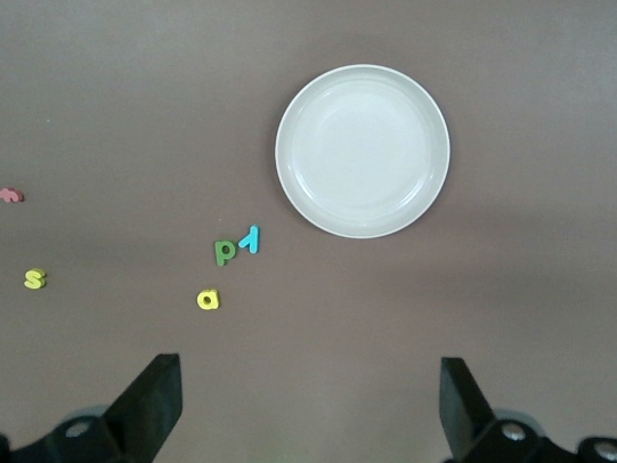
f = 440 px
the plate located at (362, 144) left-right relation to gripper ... Right
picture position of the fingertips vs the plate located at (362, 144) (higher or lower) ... Lower
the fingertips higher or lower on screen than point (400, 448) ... Higher
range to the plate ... 51.9 centimetres
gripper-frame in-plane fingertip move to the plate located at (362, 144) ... Right 3.6 centimetres, then up 9.0 centimetres
